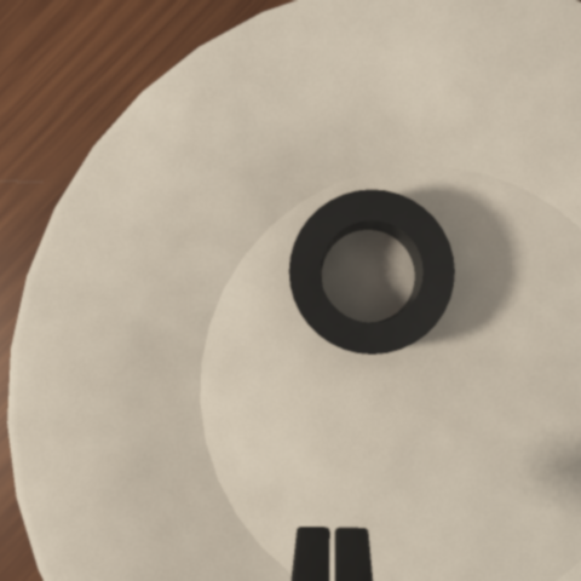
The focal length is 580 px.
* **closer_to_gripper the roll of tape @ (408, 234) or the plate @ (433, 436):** The plate.
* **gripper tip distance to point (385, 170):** 5 inches.
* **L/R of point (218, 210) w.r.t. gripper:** Left.
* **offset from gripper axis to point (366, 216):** 0 inches to the right and 3 inches up.
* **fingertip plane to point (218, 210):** 3 inches.
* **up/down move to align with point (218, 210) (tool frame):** 3 inches up.
